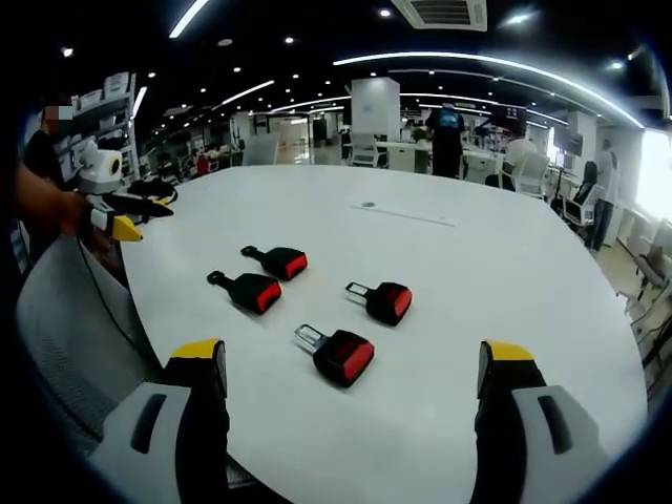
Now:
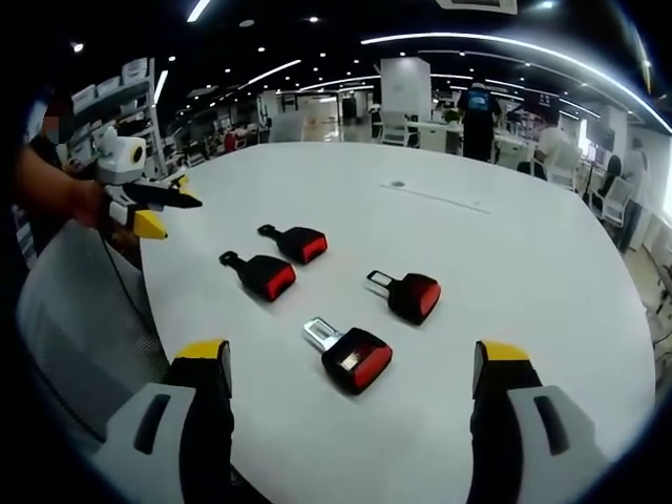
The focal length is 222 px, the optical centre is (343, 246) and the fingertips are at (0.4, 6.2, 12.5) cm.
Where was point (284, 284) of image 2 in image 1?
[271, 298]
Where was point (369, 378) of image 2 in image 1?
[356, 371]
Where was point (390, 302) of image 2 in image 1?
[367, 309]
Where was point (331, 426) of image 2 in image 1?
[326, 418]
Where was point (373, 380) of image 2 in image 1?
[360, 373]
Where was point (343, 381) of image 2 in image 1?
[333, 376]
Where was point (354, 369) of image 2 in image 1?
[343, 364]
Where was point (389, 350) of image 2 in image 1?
[371, 346]
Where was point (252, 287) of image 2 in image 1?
[241, 302]
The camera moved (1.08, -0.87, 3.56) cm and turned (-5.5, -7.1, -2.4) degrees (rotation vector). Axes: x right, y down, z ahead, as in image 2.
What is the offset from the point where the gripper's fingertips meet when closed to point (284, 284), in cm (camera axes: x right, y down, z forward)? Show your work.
Match in image 1: (271, 298)
Lens distortion: too large to triangulate
Depth: about 27.5 cm
Right of the camera: about -7.6 cm
Down from the camera: about 4.8 cm
Offset = (right, down, depth) - fingertips = (-7.6, 4.8, 27.5) - (0.4, 6.2, 12.5) = (-8.0, -1.4, 15.0) cm
Between the fingers? no
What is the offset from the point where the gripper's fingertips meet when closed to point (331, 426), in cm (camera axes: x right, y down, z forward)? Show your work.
Match in image 1: (326, 418)
Lens distortion: too large to triangulate
Depth: about 14.6 cm
Right of the camera: about -1.0 cm
Down from the camera: about 15.7 cm
Offset = (right, down, depth) - fingertips = (-1.0, 15.7, 14.6) - (0.4, 6.2, 12.5) = (-1.4, 9.5, 2.1) cm
Between the fingers? no
